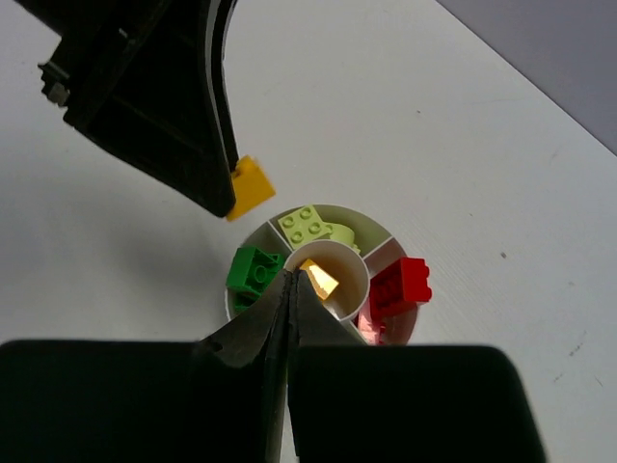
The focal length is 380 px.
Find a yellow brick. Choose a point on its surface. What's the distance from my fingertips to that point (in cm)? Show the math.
Where the fingertips would meet: pixel (292, 279), depth ≈ 14.9 cm
Yellow brick: pixel (322, 282), depth ≈ 28.8 cm
Ahead = object depth − fingertip depth = 28.8 − 14.9 = 13.9 cm
Right of the fingertips ≈ 1.7 cm
Down from the fingertips ≈ 1.8 cm
Straight-line distance = √(ahead² + right² + down²) = √(13.9² + 1.7² + 1.8²) = 14.1 cm
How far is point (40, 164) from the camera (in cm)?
43.5
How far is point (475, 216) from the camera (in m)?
0.424
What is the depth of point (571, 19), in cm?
44.0
